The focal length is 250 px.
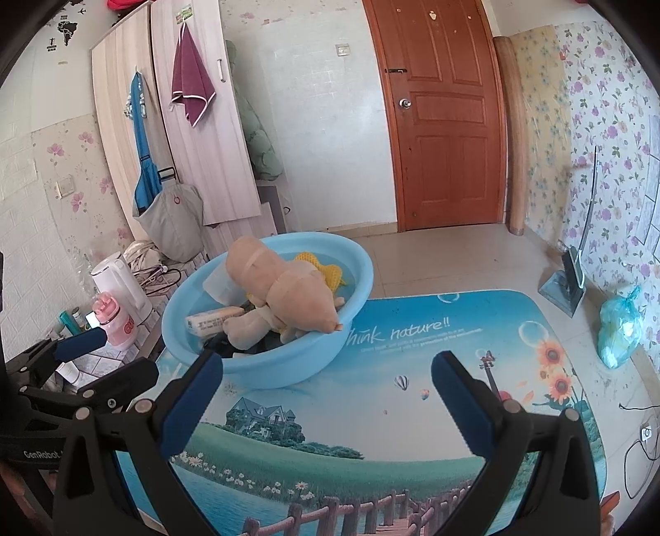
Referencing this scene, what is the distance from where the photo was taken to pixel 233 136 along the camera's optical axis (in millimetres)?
737

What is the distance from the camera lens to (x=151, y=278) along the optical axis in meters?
0.816

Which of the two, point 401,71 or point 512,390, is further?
point 401,71

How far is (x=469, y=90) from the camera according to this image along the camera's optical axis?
1.090m

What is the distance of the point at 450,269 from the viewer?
1.267m

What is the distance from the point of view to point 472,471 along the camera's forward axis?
0.140m

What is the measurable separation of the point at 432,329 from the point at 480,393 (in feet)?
0.787

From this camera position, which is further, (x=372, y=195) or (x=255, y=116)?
(x=372, y=195)

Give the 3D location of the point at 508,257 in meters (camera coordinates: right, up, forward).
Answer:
(1.104, 0.131, 1.247)

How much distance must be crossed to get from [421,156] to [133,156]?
62.51 inches

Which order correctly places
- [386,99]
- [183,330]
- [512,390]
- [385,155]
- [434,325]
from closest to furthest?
[512,390]
[183,330]
[434,325]
[386,99]
[385,155]

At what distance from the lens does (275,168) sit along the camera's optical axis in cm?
119.1

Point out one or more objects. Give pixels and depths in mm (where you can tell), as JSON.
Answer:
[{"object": "basin", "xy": [264, 371]}, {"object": "plush", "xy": [281, 285], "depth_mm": 194}, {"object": "table", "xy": [413, 396], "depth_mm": 222}]

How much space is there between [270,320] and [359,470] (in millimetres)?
164

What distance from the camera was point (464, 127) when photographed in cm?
124.7

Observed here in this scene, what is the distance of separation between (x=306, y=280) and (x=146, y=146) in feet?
3.267

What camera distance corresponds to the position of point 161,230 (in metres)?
0.789

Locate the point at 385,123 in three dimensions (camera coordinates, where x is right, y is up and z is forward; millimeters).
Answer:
(355, 938, 1301)
